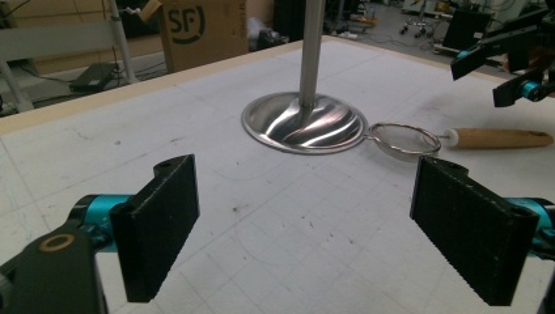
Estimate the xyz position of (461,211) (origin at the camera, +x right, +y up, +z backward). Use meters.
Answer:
(0.050, -0.015, -0.075)

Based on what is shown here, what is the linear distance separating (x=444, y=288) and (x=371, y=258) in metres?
0.045

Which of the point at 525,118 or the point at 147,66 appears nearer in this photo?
the point at 525,118

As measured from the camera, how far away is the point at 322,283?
0.173 metres

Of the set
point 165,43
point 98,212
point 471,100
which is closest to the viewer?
point 98,212

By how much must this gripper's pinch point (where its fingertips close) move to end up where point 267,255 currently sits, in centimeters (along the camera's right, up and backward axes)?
(-1.6, -5.9, -7.5)

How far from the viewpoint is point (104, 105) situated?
1.147ft

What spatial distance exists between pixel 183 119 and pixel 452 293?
29.4cm

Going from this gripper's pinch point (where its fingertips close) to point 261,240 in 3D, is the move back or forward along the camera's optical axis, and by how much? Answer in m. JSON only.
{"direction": "forward", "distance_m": 0.084}

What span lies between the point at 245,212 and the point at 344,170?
0.341 feet

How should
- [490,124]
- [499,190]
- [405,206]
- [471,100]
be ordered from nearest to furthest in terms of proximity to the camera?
[405,206]
[499,190]
[490,124]
[471,100]

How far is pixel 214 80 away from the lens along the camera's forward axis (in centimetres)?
42.6

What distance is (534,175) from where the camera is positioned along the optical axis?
27.0 centimetres

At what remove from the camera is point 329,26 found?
321.0cm

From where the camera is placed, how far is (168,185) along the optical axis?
0.083 meters

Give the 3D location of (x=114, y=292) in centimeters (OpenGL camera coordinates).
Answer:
(-9.3, -7.9, -16.2)

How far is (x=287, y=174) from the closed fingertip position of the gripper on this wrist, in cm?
14.4

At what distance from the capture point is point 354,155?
0.286 meters

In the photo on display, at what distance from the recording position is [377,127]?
1.075ft

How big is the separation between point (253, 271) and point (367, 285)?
7.1 centimetres

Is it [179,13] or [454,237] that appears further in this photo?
[179,13]

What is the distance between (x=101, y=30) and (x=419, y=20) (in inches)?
135.00

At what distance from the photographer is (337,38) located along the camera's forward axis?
27.70 inches

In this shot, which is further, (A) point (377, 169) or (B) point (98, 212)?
(A) point (377, 169)

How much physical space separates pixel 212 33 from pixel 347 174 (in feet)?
5.661

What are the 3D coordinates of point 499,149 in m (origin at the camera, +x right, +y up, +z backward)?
(0.243, 0.007, -0.305)

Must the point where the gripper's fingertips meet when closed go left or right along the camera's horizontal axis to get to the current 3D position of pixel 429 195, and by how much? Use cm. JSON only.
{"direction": "right", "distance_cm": 3.8}
